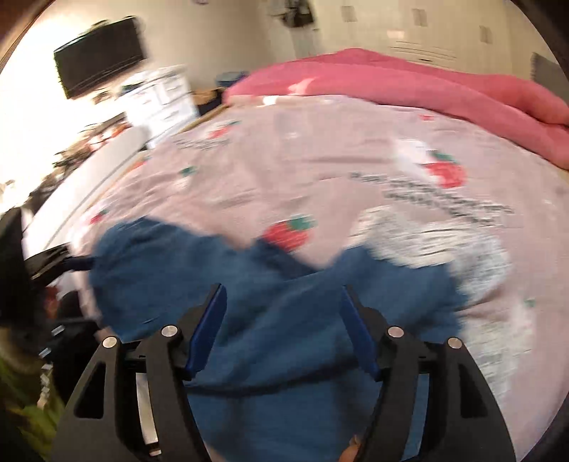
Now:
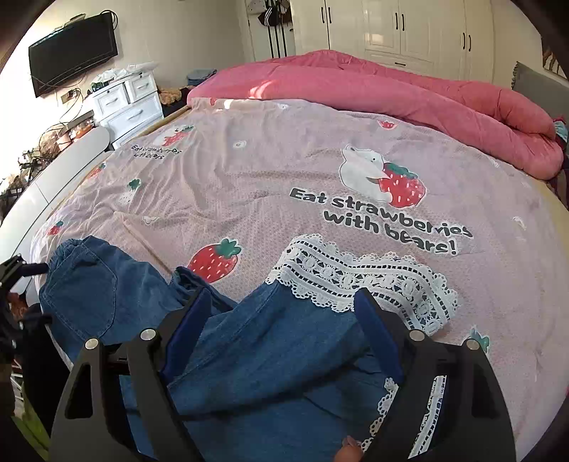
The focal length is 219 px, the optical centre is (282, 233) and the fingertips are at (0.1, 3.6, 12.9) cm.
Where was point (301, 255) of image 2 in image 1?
[377, 222]
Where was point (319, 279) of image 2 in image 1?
[394, 242]
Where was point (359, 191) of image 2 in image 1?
[410, 174]
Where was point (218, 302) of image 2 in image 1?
[299, 268]
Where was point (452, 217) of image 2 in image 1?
[493, 197]
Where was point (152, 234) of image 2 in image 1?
[217, 213]
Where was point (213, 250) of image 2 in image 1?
[287, 224]
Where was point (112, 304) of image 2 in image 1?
[179, 277]
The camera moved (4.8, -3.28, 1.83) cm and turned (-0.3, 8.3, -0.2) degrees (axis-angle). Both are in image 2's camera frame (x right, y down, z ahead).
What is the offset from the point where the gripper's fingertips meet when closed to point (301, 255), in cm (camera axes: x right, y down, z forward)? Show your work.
Same point in image 1: (377, 222)
Lens distortion: too large to triangulate
Depth: about 20.2 cm
Right of the camera = (x - centre x) * depth / focal length = (301 - 282) * 20.2 / 219 = 1.8 cm
Down from the camera = (y - centre y) * depth / focal length = (255 - 233) * 20.2 / 219 = 2.0 cm
Offset = (right, down, depth) - fingertips = (1.8, 2.0, 20.2) - (0.1, 3.6, 12.9) = (1.7, -1.6, 7.3) cm
Would the fingertips close on that exact spot? no
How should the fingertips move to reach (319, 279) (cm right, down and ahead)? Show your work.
Same point in image 1: (394, 242)
Lens distortion: small
With the camera's turn undone = (394, 242) rotated by (0.3, -8.3, 0.2) degrees = (356, 241)
Disparity in y = 241 - 279 = -38 px
Pixels from centre = 241 - 233 = 8 px
Depth = (focal length * move down - pixels from centre * move ahead) / disparity = (219 * (-3.28) - 8 * 1.83) / (-38) = (-718.32 - 14.64) / (-38) = -732.96 / (-38) = 19.3 cm
Right of the camera = (x - centre x) * depth / focal length = (319 - 282) * 19.3 / 219 = 3.3 cm
Down from the camera = (y - centre y) * depth / focal length = (279 - 233) * 19.3 / 219 = 4.1 cm
Offset = (right, down, depth) - fingertips = (3.3, 4.1, 19.3) - (0.1, 3.6, 12.9) = (3.2, 0.5, 6.4) cm
Would the fingertips close on that exact spot? no
